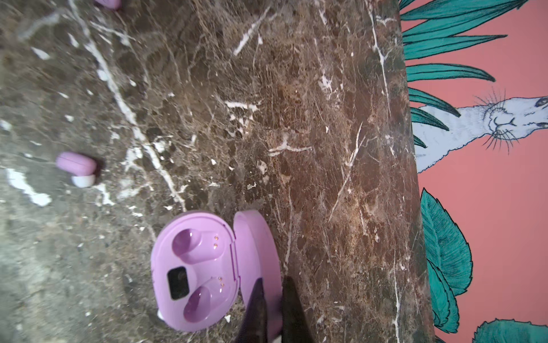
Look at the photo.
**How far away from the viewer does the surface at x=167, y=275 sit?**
about 9.1 centimetres

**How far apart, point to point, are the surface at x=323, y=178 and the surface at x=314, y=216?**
about 5.5 centimetres

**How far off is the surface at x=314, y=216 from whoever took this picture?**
about 27.6 centimetres

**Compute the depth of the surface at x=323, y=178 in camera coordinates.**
about 28.6 centimetres

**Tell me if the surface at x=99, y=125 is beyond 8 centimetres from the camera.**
yes

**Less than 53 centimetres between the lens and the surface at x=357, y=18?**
yes

